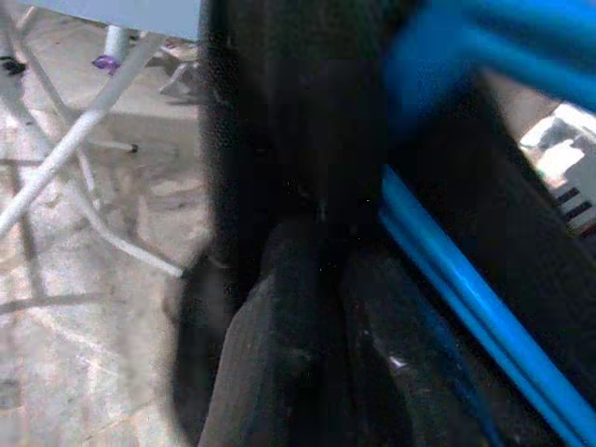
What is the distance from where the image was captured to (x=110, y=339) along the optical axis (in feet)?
2.608

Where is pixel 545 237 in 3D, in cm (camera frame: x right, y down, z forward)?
(5.1, 0.3, 7.7)

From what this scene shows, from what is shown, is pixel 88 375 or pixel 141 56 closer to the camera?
pixel 141 56

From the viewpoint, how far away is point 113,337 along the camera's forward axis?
80.0 centimetres

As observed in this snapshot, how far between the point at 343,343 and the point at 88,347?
861 mm

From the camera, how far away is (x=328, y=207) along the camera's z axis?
8.1cm

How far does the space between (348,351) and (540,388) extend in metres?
0.049

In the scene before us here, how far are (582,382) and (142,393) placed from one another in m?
0.838

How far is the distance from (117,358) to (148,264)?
0.238 meters

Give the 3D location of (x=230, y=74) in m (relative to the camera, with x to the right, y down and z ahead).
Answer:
(-0.013, -0.029, 0.073)

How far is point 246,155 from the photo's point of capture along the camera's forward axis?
0.271ft

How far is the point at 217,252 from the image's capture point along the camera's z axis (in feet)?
0.307

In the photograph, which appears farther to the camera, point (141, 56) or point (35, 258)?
point (35, 258)

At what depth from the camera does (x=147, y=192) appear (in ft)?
3.541

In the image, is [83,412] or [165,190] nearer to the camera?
[83,412]

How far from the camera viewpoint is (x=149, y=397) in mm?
763

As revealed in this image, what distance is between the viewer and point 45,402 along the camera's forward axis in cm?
68.2
